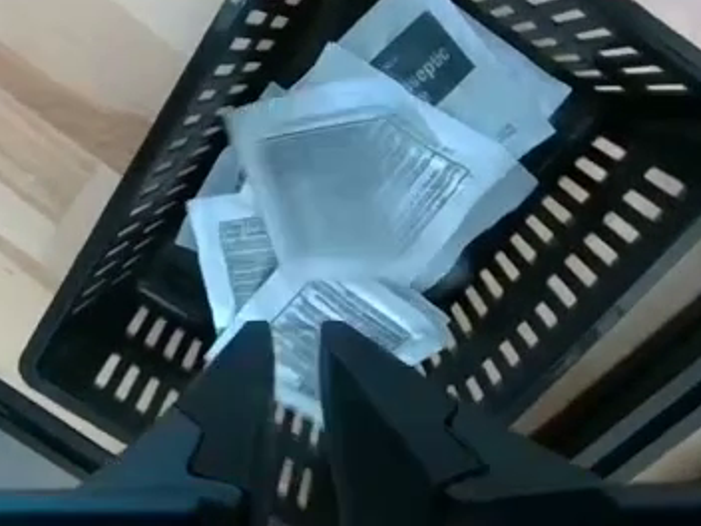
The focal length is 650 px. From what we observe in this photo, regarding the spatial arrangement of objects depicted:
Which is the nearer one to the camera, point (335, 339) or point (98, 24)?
point (335, 339)

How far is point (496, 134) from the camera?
0.187m

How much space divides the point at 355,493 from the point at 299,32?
129 millimetres

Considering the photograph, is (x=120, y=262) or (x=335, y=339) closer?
(x=335, y=339)

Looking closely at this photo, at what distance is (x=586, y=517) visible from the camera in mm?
44

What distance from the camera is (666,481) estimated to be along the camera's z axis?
0.239 meters

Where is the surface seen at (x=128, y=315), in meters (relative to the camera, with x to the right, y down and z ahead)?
(-0.070, 0.017, 0.198)

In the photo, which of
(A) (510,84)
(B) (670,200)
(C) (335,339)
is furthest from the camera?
(A) (510,84)

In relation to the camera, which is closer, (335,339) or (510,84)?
(335,339)

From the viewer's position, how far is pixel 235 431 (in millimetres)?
68

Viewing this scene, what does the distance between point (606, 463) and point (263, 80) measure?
16.5cm

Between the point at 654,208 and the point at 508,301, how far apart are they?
44 millimetres

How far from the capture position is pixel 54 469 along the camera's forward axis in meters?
0.242

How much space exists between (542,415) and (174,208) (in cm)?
14.0

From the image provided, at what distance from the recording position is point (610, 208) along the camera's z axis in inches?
6.86

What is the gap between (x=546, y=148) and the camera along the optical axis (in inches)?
7.63

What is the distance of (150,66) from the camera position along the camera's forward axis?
0.598 ft

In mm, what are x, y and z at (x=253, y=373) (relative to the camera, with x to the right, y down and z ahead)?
(-13, 14, 84)

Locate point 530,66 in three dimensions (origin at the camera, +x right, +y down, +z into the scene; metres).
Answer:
(0.048, -0.053, 0.184)

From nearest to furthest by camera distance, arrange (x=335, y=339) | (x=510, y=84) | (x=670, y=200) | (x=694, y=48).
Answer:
(x=335, y=339) < (x=694, y=48) < (x=670, y=200) < (x=510, y=84)

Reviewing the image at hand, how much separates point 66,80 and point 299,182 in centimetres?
7.7

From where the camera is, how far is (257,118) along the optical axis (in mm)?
173

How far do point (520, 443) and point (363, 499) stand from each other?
0.085 ft
